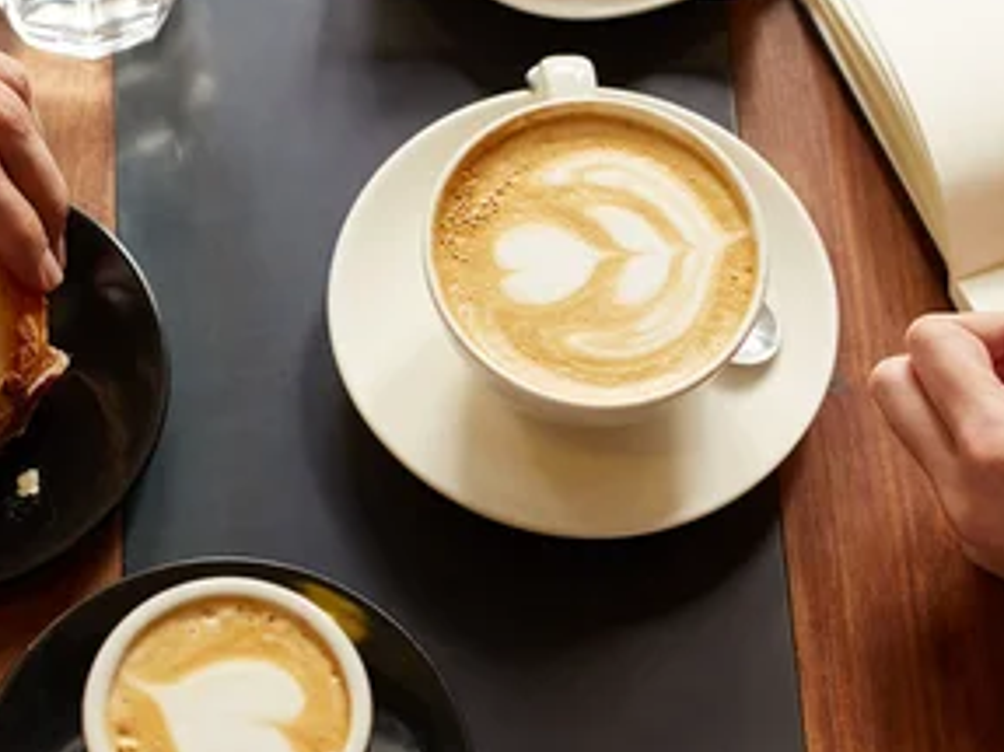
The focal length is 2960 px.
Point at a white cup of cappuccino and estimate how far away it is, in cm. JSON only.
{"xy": [592, 253], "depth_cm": 84.8}
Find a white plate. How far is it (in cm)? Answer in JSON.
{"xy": [582, 5], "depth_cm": 91.1}
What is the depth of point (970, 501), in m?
0.82
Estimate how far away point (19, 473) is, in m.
0.83
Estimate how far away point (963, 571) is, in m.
0.85
